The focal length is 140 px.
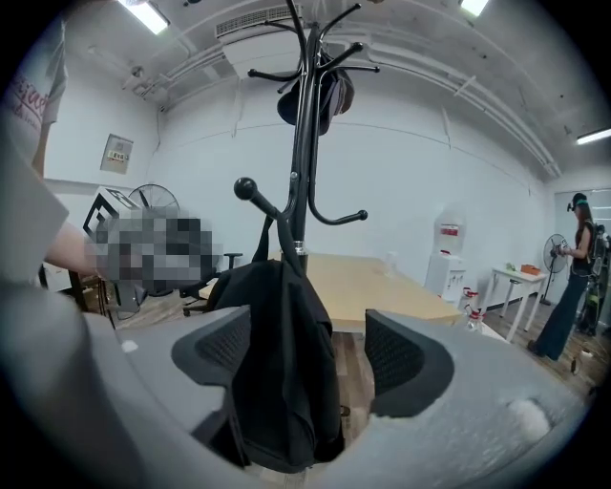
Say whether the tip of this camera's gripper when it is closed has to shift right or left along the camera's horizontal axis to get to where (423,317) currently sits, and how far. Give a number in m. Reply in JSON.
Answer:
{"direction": "right", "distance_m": 0.397}

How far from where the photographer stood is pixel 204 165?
4.953 ft

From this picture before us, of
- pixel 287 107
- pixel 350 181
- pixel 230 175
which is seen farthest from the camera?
pixel 230 175

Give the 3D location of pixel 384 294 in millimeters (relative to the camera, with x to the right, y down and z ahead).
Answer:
(341, 235, 550)

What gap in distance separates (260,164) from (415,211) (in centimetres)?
168.5

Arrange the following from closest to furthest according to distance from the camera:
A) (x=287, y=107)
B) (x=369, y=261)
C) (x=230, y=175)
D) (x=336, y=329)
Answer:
(x=287, y=107), (x=336, y=329), (x=369, y=261), (x=230, y=175)

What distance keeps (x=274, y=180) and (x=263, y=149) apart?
0.41 m

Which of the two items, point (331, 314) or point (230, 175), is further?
point (230, 175)

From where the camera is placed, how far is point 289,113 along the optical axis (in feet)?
0.91

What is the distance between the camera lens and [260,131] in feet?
4.52

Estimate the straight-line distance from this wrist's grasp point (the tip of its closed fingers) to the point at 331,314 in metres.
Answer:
0.37

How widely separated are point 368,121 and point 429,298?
5.536 ft

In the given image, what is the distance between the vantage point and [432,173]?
1.16m

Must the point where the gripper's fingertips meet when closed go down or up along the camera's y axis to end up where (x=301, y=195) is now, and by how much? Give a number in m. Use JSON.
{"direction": "up", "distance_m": 0.126}

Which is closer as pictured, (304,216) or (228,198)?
(304,216)

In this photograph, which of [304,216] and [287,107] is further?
[287,107]

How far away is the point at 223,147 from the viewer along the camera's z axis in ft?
4.77

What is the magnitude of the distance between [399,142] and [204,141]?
93.38 inches

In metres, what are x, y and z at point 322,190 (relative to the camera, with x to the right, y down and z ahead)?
(0.171, -0.475, 1.352)

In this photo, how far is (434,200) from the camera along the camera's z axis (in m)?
1.18

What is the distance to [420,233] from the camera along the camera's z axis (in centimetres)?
124.4

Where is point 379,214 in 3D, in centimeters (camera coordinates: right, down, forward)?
(72.4, -24.3, 129.4)

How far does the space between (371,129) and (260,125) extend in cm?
123.6

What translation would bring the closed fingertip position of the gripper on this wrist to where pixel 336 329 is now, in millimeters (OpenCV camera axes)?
(105, 223, 288)

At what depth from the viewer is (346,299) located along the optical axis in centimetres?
52.0

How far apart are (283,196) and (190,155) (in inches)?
62.03

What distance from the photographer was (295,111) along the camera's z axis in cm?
27.7
